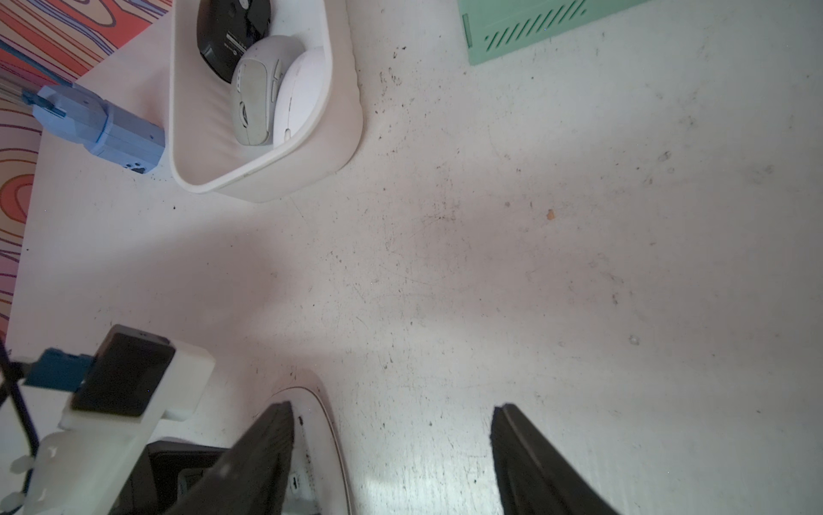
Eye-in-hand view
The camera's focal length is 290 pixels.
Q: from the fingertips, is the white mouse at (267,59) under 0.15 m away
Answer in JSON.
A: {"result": false}
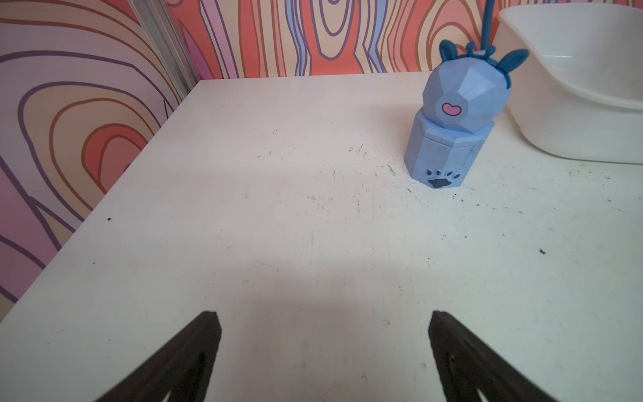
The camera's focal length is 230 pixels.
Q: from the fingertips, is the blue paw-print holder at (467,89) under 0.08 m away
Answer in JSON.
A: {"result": false}
